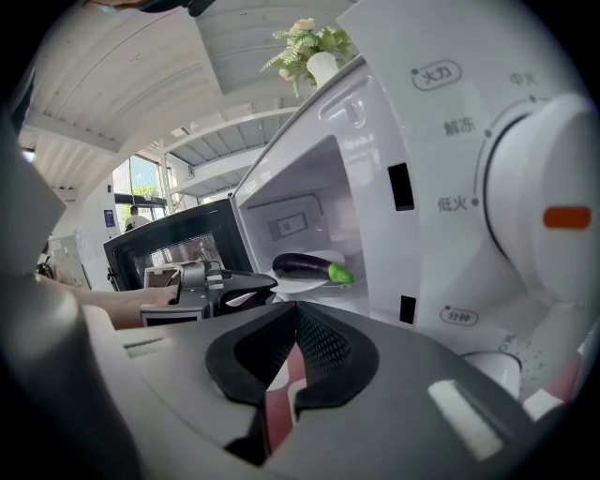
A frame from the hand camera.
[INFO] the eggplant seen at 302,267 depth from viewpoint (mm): 212
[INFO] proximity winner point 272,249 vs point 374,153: point 374,153
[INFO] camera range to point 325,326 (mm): 71
